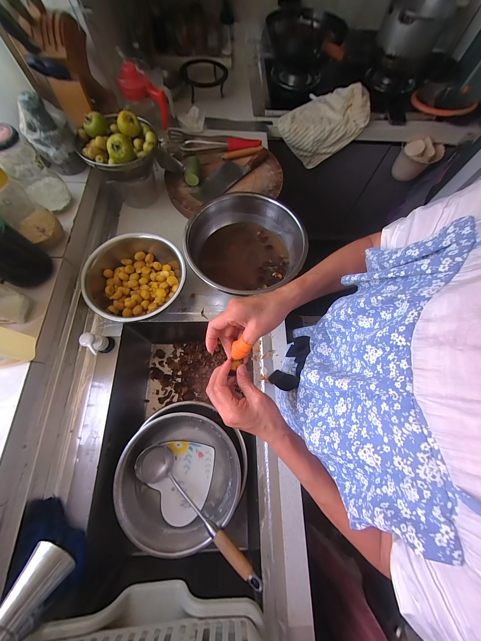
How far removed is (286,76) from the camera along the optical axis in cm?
93.0

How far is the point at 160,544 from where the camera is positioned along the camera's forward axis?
484 mm

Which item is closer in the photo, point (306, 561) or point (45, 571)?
point (45, 571)

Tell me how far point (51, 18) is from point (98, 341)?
76.7 centimetres

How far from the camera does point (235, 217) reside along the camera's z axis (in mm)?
643

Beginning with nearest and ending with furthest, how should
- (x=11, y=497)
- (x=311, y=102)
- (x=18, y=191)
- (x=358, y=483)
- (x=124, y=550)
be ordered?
1. (x=358, y=483)
2. (x=11, y=497)
3. (x=18, y=191)
4. (x=124, y=550)
5. (x=311, y=102)

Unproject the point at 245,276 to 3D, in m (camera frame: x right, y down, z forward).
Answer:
(0.013, -0.125, 0.613)

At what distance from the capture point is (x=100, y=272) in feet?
1.884

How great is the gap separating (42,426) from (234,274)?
0.564 meters

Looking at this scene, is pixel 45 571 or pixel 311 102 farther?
pixel 311 102

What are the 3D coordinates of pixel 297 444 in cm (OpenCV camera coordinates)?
(8.1, 17.6, 30.8)

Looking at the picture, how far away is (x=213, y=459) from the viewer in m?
0.576

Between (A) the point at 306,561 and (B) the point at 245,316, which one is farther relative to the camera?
(A) the point at 306,561

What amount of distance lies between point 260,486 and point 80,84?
110.8 centimetres

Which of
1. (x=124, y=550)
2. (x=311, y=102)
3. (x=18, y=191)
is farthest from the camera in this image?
(x=311, y=102)

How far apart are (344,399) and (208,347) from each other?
18.6 centimetres

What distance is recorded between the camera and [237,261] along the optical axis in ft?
2.005

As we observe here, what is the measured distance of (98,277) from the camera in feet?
1.870

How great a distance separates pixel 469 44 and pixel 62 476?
2296 mm

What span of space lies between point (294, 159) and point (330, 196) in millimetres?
347

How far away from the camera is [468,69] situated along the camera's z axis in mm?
949

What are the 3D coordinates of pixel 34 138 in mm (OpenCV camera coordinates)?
(-492, -434, 515)

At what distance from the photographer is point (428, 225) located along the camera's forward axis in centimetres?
26.5
